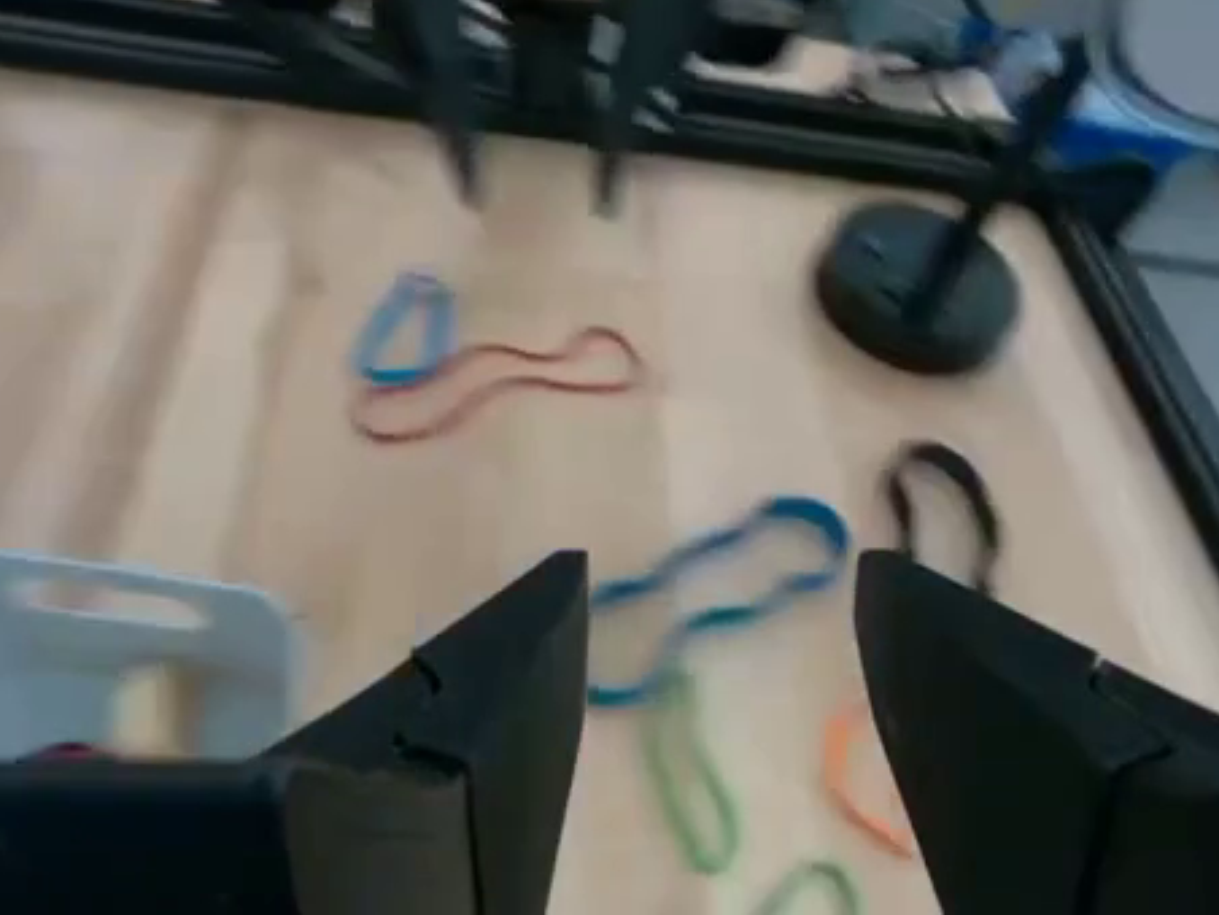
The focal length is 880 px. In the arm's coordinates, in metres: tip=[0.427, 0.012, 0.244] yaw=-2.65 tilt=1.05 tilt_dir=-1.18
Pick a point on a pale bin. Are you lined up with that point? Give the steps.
Pale bin: at (25, 638)
Spot straight below the gripper: below the image
Offset right in the image ≈ -0.184 m
Offset up in the image ≈ 0.077 m
Image right, in the arm's axes = (cos(yaw), sin(yaw)) = (cos(-2.65), sin(-2.65)) = (-0.882, -0.472)
Image up, in the arm's axes = (-sin(yaw), cos(yaw)) = (0.472, -0.882)
Move = offset right × image right + offset up × image up = -0.184 × (-0.882, -0.472) + 0.077 × (0.472, -0.882) = (0.199, 0.019) m
New position = tip + move = (0.427, 0.012) + (0.199, 0.019) = (0.626, 0.031) m
Length of the move = √(0.199² + 0.019²) = 0.200 m
Lined up (within 0.02 m)? 0.200 ≥ 0.02, so no
